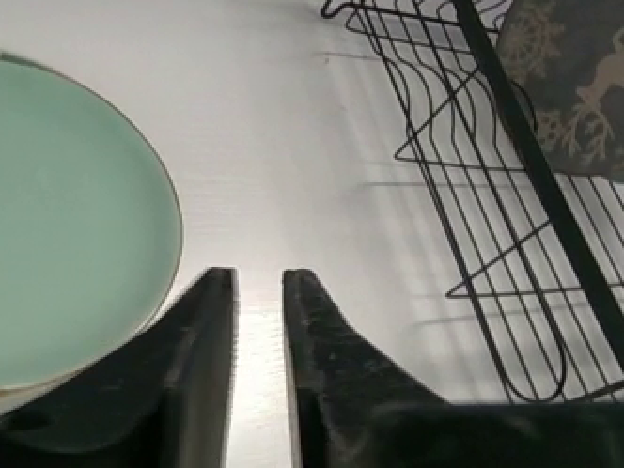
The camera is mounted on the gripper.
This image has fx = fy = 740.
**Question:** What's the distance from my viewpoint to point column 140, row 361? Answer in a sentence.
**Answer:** I'd say 9.4 cm.

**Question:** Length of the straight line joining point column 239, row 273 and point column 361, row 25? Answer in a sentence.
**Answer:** I get 31.4 cm.

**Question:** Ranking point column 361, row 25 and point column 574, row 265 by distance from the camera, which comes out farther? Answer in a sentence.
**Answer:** Point column 361, row 25 lies farther out.

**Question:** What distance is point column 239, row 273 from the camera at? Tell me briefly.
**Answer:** Looks like 47.2 cm.

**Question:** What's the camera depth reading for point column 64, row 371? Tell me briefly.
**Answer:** Depth: 36.3 cm.

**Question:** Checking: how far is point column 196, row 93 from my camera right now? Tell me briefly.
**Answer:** 53.2 cm, roughly.

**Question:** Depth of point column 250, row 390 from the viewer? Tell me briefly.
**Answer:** About 43.6 cm from the camera.

